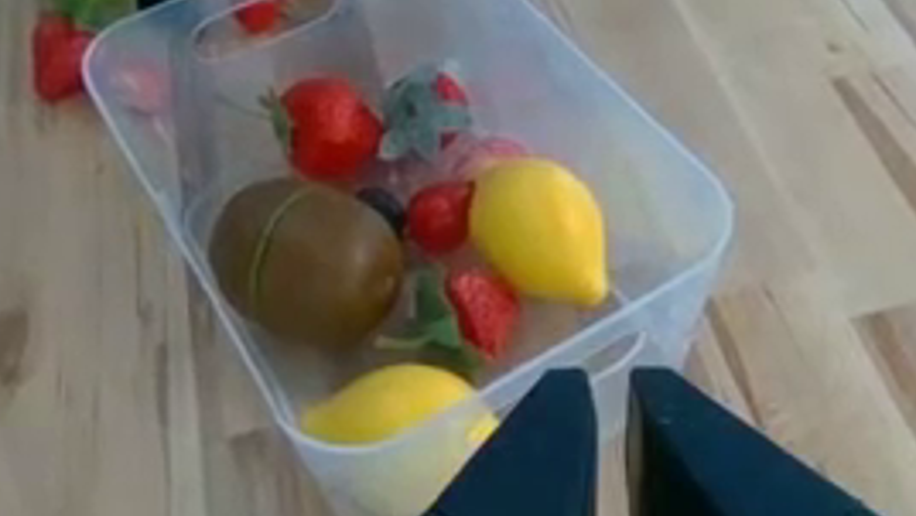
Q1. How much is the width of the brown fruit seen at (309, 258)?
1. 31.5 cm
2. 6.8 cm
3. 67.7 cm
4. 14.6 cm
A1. 2

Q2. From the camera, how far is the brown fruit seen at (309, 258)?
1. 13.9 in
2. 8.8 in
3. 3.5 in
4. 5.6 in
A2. 1

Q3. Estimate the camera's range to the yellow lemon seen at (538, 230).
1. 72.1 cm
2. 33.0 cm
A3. 2

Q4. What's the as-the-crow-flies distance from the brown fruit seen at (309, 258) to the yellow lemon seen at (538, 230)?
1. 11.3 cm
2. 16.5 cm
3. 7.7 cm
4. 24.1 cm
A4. 3

